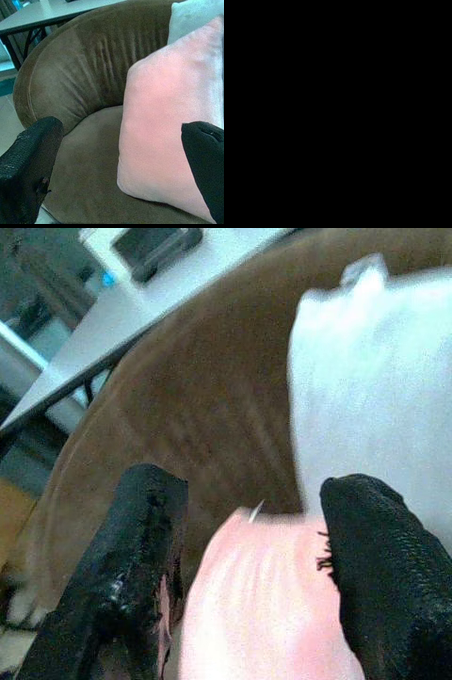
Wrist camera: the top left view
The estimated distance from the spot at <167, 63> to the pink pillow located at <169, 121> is 13.2 cm.
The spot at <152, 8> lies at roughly 67.1 cm from the camera.
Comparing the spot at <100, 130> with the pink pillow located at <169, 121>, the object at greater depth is the spot at <100, 130>.
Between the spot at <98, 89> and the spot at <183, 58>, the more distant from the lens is the spot at <98, 89>.
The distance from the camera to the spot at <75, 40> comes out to 71.0 cm.
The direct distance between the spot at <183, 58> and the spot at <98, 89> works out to 41.0 cm.
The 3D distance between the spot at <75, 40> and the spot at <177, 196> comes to 60.7 cm.
